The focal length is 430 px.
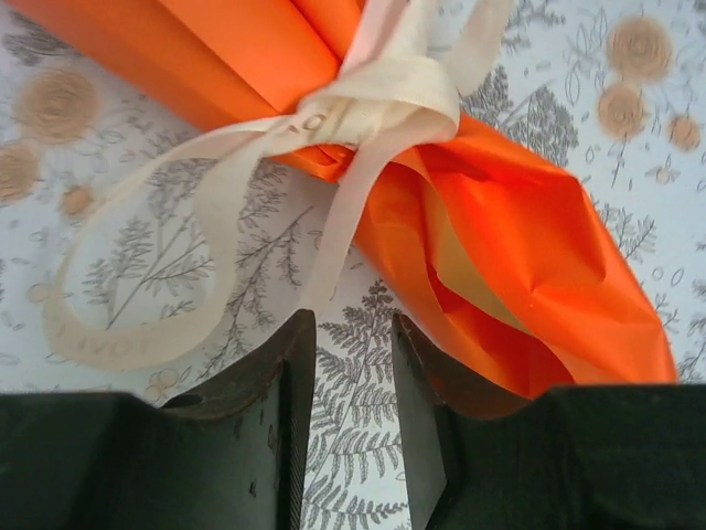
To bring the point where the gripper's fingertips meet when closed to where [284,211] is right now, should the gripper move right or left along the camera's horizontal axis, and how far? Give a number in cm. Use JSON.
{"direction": "left", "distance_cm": 3.5}

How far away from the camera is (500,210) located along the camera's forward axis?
0.627 feet

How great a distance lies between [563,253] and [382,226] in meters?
0.083

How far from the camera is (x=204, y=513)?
0.060 m

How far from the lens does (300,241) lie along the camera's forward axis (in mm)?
224

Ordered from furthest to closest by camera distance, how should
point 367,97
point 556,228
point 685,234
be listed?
point 685,234 > point 556,228 > point 367,97

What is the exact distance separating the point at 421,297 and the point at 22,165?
21.5 cm

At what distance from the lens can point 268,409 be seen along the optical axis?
0.089 meters

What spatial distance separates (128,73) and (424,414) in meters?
0.179

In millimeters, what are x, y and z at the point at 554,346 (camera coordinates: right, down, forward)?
(80, 31, 167)

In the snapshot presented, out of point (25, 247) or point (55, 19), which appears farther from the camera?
point (25, 247)

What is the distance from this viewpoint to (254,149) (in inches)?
6.43

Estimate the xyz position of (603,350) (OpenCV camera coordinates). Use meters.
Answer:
(0.103, 0.034, 0.173)

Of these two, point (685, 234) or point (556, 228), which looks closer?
point (556, 228)

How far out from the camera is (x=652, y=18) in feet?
0.829

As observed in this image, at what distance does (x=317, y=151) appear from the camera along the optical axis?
17.7cm

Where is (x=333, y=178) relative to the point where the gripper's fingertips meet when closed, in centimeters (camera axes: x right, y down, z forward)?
(-0.8, -5.5, 3.0)

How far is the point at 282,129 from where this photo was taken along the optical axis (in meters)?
0.163

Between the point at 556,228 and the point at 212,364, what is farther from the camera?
the point at 212,364

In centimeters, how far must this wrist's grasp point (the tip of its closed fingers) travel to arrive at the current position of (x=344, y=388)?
8.0

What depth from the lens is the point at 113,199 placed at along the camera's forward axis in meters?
0.221

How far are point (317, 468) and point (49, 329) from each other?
0.149 metres

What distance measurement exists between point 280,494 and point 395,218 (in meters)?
0.099

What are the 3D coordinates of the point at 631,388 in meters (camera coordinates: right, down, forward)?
(0.023, 0.010, 0.034)

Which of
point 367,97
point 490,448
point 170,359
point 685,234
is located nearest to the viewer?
point 490,448

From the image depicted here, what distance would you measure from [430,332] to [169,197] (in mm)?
151

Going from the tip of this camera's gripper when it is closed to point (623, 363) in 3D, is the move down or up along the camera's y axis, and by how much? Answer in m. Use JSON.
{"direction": "down", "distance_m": 0.021}
